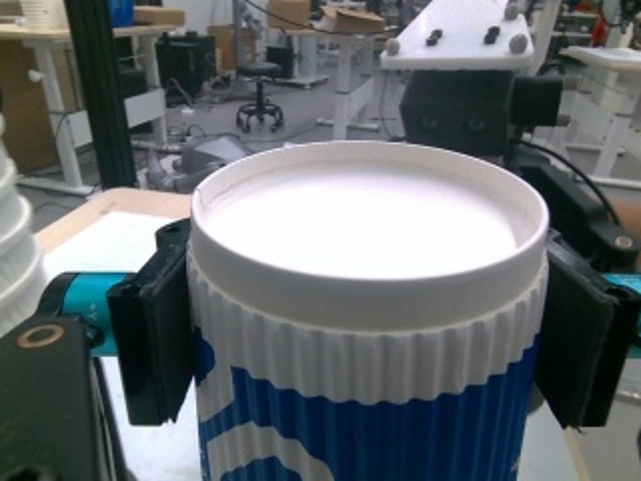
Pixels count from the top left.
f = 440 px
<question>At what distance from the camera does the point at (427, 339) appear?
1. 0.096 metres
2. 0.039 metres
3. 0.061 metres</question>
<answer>3</answer>
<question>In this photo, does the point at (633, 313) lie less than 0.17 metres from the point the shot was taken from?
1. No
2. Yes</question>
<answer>2</answer>
